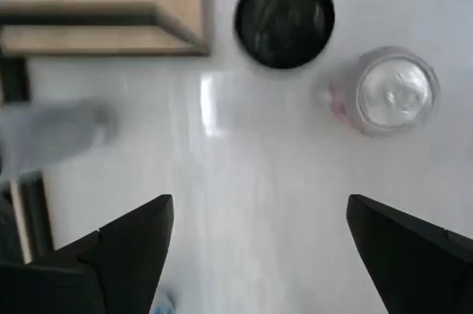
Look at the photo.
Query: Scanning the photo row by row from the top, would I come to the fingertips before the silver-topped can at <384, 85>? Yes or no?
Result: No
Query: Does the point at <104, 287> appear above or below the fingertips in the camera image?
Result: Below
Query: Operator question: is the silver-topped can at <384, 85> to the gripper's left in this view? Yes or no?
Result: No
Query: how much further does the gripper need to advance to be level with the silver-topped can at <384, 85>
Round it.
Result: About 14 centimetres
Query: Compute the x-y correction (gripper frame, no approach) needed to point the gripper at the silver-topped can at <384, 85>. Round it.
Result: 11 centimetres right and 3 centimetres up
